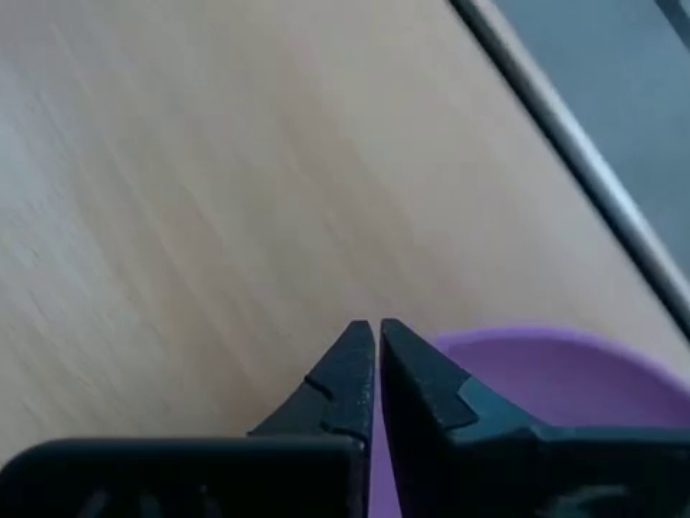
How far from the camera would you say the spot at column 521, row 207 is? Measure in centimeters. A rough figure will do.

16 centimeters

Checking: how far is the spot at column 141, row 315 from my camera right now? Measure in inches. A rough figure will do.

5 inches

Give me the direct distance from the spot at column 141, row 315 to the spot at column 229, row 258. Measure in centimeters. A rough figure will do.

3 centimeters

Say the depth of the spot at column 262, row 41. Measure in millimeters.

132 millimeters

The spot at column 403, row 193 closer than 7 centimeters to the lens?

No

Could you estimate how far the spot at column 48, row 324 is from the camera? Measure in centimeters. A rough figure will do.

12 centimeters

